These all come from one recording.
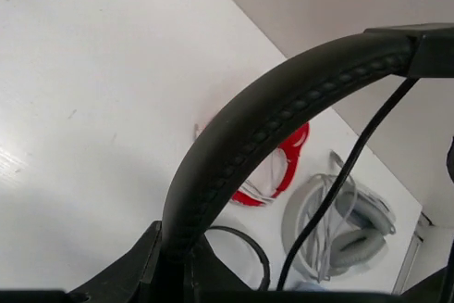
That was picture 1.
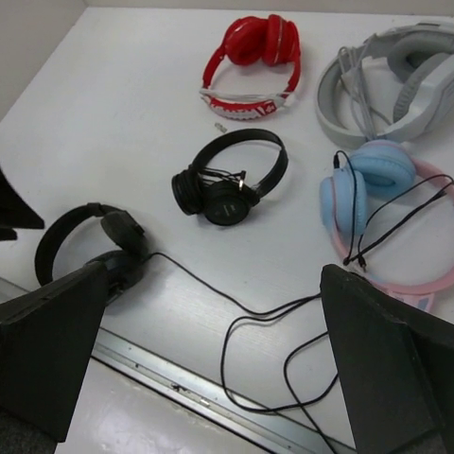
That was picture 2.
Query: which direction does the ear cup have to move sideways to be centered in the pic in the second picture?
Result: left
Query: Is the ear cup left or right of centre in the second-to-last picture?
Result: right
